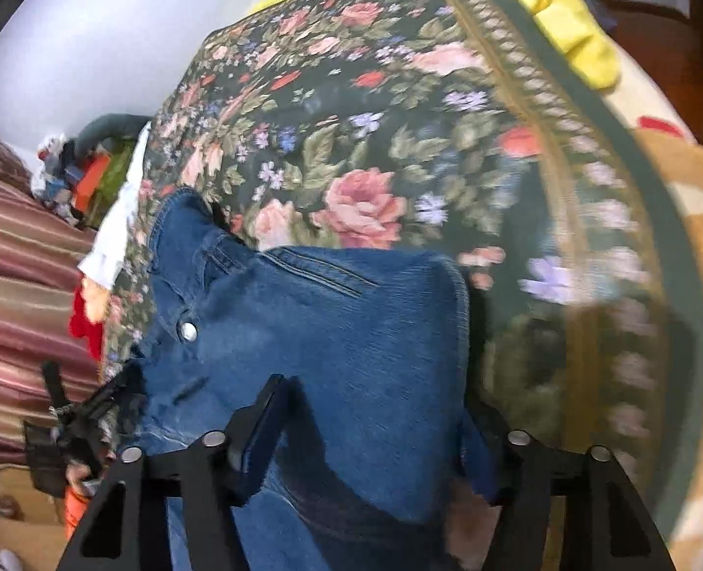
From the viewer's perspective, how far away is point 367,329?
11.6 cm

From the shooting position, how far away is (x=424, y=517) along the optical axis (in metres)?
0.08

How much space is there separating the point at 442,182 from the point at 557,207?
0.179 feet

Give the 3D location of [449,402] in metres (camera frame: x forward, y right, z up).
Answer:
(0.090, 0.032, -0.038)

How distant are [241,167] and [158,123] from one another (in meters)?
0.58

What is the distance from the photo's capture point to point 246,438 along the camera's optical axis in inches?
3.03

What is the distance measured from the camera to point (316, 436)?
0.365 ft

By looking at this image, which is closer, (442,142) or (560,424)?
(560,424)

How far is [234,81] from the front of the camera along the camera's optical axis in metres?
0.42

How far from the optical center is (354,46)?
0.21 m

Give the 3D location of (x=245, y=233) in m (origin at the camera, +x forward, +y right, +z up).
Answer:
(0.218, -0.081, 0.040)

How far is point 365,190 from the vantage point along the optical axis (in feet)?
0.52

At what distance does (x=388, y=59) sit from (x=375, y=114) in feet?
0.26

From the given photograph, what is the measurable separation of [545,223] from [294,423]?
0.13 metres

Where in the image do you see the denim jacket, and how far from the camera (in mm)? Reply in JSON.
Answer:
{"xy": [321, 331], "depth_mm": 136}

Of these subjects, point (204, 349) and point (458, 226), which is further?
point (204, 349)

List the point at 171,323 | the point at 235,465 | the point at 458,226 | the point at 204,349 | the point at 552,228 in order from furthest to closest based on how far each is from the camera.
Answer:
the point at 171,323 > the point at 204,349 > the point at 458,226 > the point at 552,228 > the point at 235,465

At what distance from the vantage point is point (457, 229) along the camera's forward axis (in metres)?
0.13
